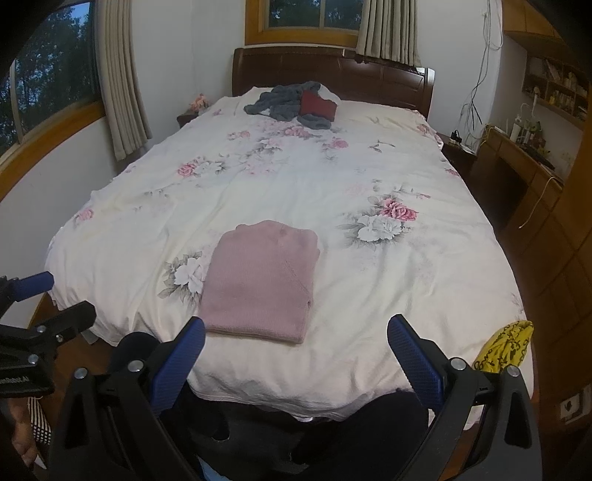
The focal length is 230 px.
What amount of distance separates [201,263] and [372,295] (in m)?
0.40

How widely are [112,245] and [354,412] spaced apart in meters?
0.76

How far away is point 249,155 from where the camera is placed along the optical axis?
92.5 centimetres

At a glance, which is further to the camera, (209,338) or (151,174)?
(151,174)

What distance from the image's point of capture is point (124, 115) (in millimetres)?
933

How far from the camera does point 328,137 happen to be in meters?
1.07

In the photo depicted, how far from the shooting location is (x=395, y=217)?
2.094ft

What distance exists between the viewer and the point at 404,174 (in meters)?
0.84

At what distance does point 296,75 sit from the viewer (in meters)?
1.49

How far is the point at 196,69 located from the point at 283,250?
2.20 m

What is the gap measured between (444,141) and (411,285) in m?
1.74

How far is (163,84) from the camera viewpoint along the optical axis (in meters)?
1.21

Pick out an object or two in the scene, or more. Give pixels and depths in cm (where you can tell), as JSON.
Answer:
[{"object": "floral bedspread", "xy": [370, 296], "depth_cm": 45.6}, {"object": "pink knit garment", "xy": [261, 281], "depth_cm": 42.9}, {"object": "yellow patterned cloth", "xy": [507, 346]}]

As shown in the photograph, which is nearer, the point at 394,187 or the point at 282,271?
the point at 282,271

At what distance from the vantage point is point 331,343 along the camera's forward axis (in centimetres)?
39.4

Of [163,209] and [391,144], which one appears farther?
[391,144]

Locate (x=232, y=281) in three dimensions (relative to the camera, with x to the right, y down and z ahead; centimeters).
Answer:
(-12.5, 6.1, 42.6)

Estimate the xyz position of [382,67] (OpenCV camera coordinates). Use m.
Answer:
(0.714, -1.526, 1.330)
